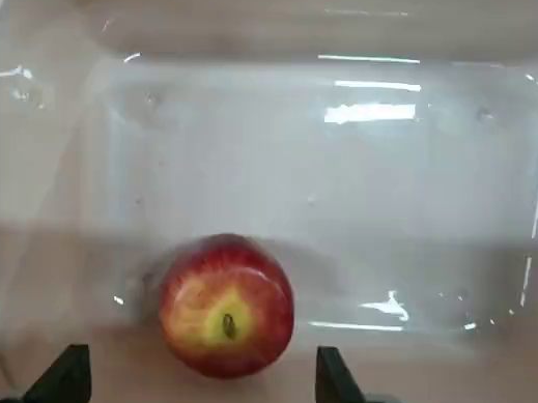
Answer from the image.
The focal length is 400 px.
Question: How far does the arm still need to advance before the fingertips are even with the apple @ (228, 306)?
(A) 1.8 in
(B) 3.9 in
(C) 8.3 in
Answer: (A) 1.8 in

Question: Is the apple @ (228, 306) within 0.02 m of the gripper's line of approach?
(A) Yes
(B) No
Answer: (A) Yes

